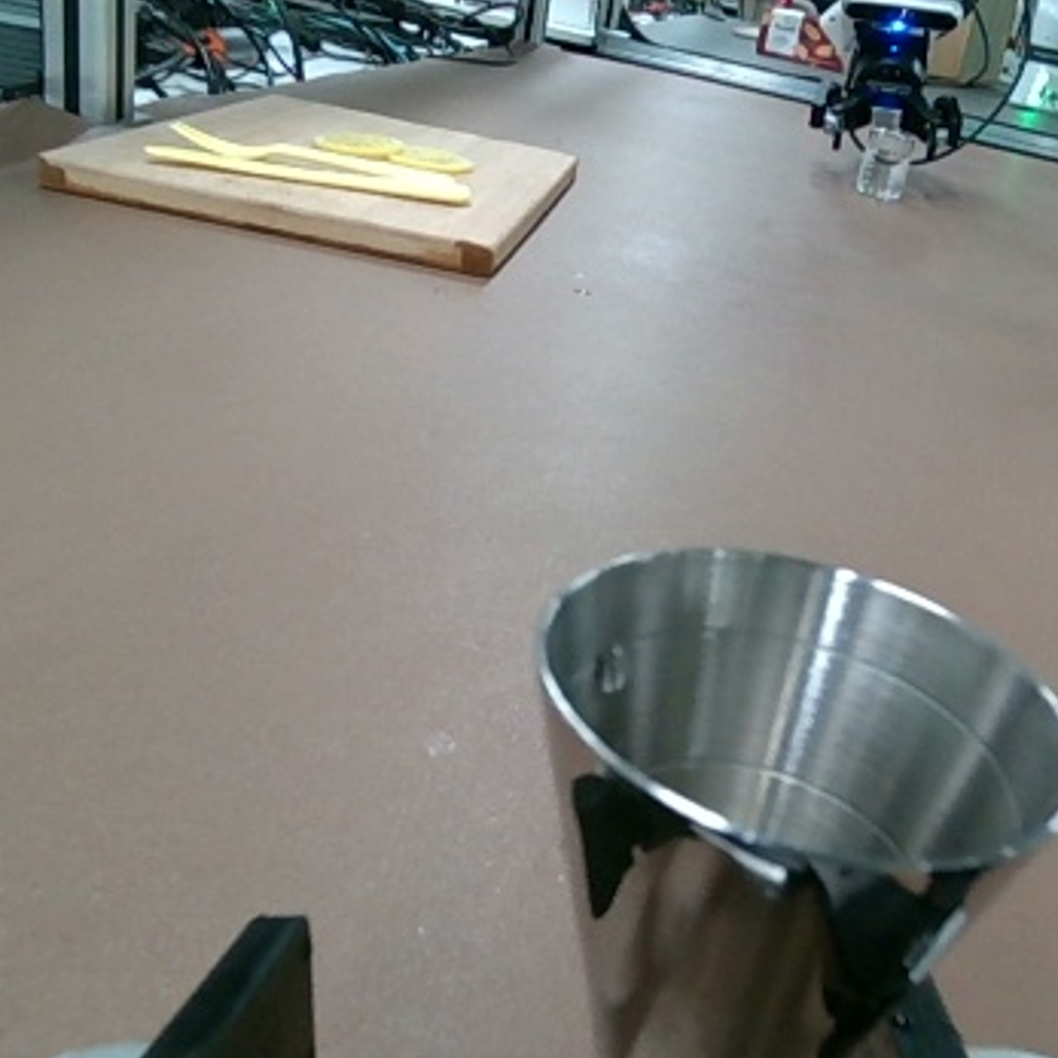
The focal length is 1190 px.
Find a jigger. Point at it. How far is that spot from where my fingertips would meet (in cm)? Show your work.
Where the fingertips would meet: at (583, 962), depth ≈ 16.4 cm
Jigger: at (806, 769), depth ≈ 12.1 cm
Forward = object depth − fingertip depth = 12.1 − 16.4 = -4.3 cm
Right of the fingertips ≈ 2.6 cm
Down from the fingertips ≈ -3.6 cm
Straight-line distance = √(forward² + right² + down²) = √((-4.3)² + 2.6² + (-3.6)²) = 6.2 cm
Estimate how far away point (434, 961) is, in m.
0.21
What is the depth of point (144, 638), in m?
0.28
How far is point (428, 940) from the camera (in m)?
0.21
